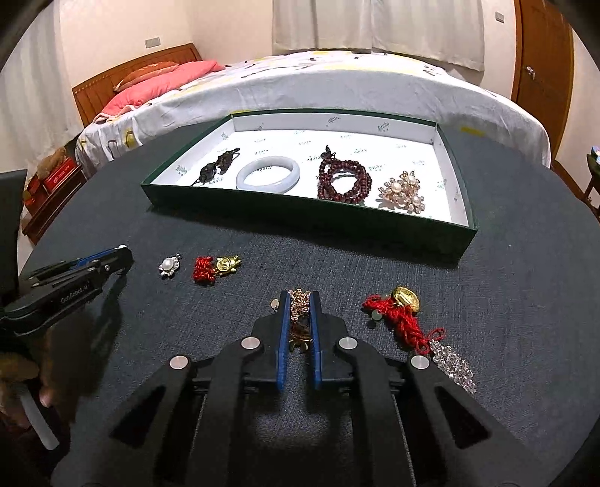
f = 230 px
1. Which one is farther, camera-wise: point x=334, y=254 or point x=380, y=137?
point x=380, y=137
2. Judging from the image, how far is point x=335, y=104 from point x=209, y=259?
45.2 cm
3. Point x=482, y=267: more than 7 cm from the lens or not?
yep
4. What's the camera depth reading for point x=472, y=360?
9.8 cm
5. At what distance from the camera does point x=209, y=259 appear?
16.6 cm
6. What's the depth of point x=335, y=104 in this frame?
44.8 cm
7. Is it more than 3 cm from the camera to point x=360, y=393?
yep
8. How far is point x=380, y=137 away from point x=360, y=393?
31.4 cm
